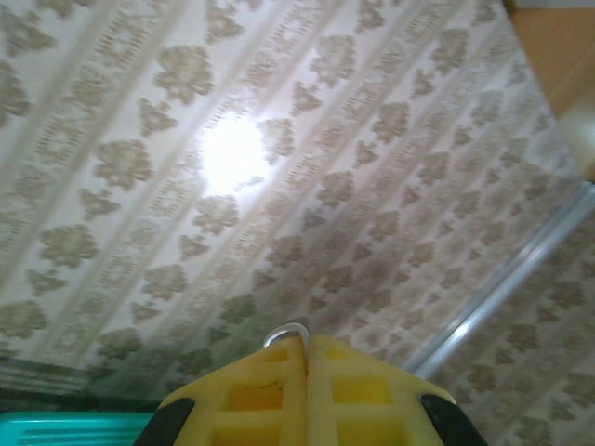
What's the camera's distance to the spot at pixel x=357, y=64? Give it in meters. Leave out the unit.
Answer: 0.500
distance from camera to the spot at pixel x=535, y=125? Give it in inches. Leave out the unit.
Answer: 27.1
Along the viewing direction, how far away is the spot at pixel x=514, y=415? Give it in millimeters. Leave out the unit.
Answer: 774
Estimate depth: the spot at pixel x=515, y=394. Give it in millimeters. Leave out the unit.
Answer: 789
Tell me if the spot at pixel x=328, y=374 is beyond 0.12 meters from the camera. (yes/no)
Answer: No
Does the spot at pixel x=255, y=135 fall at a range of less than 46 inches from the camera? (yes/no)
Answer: Yes
